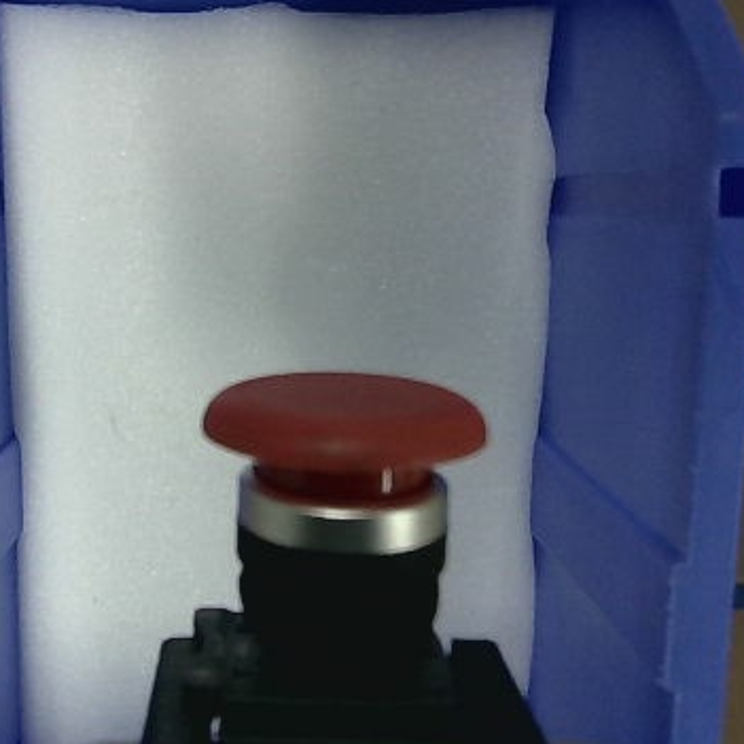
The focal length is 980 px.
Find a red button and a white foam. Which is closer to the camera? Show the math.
Red button: pixel (329, 433), depth ≈ 14.3 cm
White foam: pixel (257, 189), depth ≈ 30.9 cm
Depths: 14.3 < 30.9
Closer to the camera: red button
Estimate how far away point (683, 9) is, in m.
0.221
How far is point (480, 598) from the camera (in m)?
0.329
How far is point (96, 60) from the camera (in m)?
0.303
